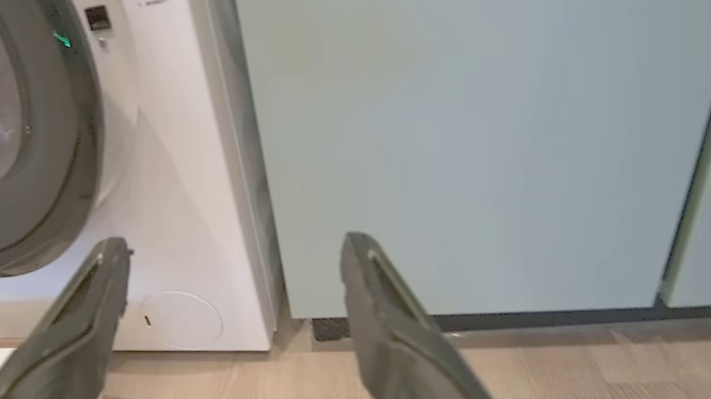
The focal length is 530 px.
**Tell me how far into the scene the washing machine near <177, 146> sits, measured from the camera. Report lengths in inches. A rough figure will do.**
20 in

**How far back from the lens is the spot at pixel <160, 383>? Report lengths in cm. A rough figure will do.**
69 cm

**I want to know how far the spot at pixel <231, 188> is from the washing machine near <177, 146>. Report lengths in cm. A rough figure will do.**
7 cm

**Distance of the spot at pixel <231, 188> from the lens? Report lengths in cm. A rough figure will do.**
55 cm

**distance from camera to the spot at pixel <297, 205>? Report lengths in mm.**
574 mm

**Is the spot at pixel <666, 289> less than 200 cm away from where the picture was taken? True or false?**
True

